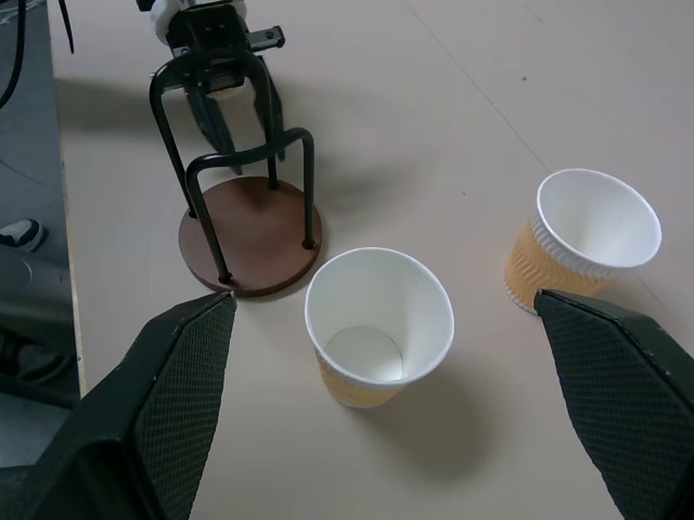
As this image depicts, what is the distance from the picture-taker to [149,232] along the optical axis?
321 mm

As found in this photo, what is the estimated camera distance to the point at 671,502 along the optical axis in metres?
0.07

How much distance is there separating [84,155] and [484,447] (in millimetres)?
375

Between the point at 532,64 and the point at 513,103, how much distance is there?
0.261 feet

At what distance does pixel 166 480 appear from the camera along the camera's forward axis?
0.06 m

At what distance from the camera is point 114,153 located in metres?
0.36

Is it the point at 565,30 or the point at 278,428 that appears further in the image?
the point at 565,30

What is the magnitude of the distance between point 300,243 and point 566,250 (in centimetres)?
17.4

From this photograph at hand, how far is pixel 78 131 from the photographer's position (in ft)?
1.21

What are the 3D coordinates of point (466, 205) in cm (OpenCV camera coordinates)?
(10.4, -4.7, 35.7)

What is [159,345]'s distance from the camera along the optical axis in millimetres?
71

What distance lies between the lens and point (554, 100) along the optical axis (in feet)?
1.44

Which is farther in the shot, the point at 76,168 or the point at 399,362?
the point at 76,168

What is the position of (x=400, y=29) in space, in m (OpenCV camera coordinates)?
(0.067, -0.264, 0.484)

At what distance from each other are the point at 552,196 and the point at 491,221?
0.07m

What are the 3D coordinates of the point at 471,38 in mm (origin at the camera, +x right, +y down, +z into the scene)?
(148, -255, 486)

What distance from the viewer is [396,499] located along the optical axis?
24.1 centimetres

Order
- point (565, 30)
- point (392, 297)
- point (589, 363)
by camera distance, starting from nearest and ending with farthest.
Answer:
point (589, 363) → point (392, 297) → point (565, 30)

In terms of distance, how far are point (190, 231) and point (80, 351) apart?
106 millimetres

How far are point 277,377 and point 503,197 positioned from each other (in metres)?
0.24

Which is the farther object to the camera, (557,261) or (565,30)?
(565,30)

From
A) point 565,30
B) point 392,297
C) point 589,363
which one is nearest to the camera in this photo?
point 589,363

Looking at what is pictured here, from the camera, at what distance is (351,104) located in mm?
410
